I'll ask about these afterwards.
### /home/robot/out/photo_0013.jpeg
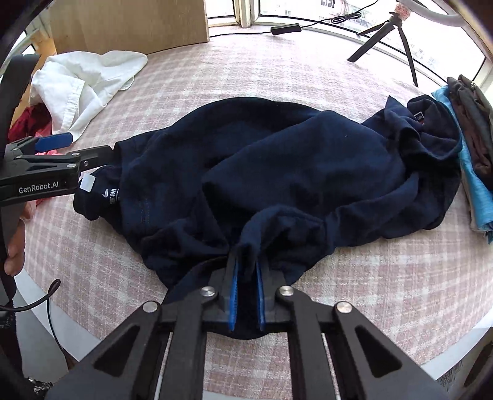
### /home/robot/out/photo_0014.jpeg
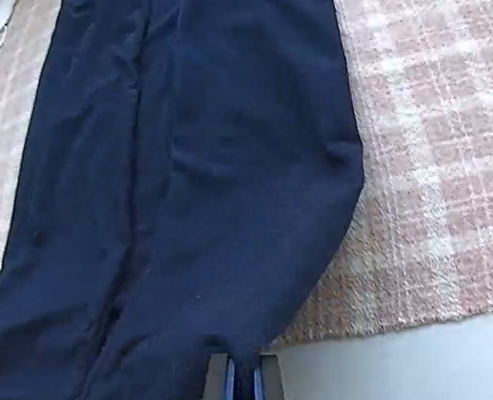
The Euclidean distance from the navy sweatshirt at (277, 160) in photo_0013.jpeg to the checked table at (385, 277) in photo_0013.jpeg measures 6.0 inches.
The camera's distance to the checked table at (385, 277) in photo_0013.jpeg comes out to 5.5 inches.
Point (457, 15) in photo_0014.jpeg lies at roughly 10.0 inches from the camera.
